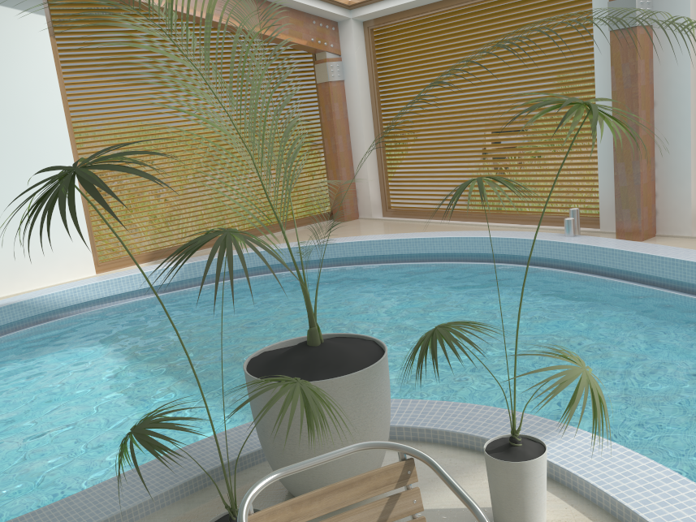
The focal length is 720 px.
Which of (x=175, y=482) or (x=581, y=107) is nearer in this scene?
(x=581, y=107)

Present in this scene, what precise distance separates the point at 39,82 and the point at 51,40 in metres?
0.60

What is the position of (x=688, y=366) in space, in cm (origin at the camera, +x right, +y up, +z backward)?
(233, -72, -497)

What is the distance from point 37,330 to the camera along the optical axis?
8003mm

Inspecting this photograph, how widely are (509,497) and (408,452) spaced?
885 millimetres

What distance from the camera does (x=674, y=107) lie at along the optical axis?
7502 mm

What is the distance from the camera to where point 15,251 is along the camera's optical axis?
8.71 meters

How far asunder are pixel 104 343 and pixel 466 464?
478 centimetres

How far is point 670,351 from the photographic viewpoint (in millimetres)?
5276

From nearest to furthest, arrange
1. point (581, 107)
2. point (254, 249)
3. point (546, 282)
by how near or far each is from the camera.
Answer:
1. point (254, 249)
2. point (581, 107)
3. point (546, 282)

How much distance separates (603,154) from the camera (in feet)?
27.0

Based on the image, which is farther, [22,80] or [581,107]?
[22,80]

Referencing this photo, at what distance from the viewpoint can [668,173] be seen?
7.69m

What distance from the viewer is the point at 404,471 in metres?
2.14

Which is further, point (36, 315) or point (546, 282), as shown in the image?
point (36, 315)

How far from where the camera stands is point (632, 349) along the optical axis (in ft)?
17.7

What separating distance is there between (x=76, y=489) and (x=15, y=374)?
2.75 m

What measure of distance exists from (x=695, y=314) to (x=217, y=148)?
12.5m

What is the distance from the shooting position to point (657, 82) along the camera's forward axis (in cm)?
758

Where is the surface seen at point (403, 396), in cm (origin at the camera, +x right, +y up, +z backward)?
(38, -94, -500)

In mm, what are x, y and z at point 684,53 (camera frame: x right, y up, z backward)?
(3345, 2059, -7317)

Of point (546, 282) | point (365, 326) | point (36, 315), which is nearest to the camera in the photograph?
point (365, 326)

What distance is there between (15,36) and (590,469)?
8189 millimetres
